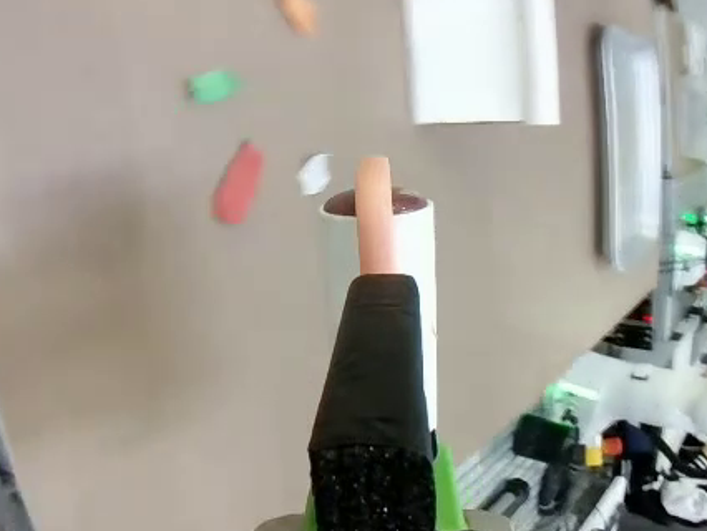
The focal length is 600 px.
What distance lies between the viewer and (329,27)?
383mm

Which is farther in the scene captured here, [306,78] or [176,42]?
[306,78]

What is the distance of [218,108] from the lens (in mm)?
325

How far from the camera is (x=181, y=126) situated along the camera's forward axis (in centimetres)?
30.8

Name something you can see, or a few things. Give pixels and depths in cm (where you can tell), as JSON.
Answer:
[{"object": "white lint roller", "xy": [417, 271]}, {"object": "red scrap", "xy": [238, 185], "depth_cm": 34.1}]

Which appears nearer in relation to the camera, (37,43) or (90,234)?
(37,43)

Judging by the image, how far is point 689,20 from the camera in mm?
3090

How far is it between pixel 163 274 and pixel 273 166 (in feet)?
0.319

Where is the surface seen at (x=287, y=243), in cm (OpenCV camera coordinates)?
(-4.1, -1.4, 37.5)

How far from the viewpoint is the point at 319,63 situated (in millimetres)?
379

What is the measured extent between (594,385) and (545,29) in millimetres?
823

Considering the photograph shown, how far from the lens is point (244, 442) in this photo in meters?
0.363

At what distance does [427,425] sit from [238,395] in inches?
10.84

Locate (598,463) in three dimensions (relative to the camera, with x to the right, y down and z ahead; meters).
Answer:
(0.537, 0.427, 1.193)

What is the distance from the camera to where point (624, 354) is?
2.166 metres

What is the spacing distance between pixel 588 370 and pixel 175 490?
0.943m

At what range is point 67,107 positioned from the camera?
0.258 metres

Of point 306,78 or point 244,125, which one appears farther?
point 306,78
